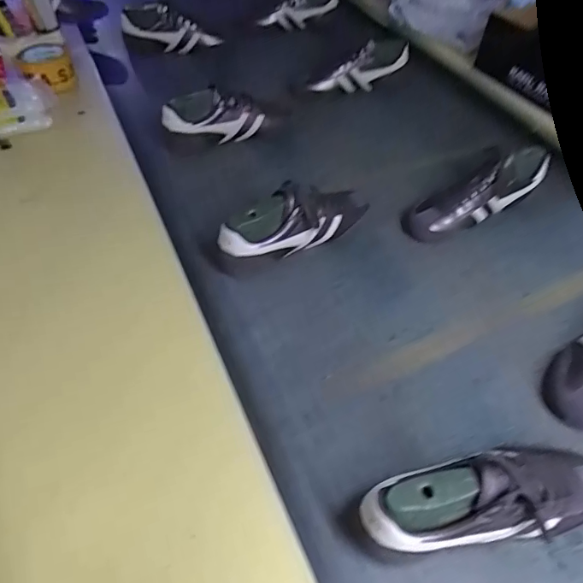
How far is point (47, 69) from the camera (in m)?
0.89
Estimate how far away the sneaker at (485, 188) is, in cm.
77.9
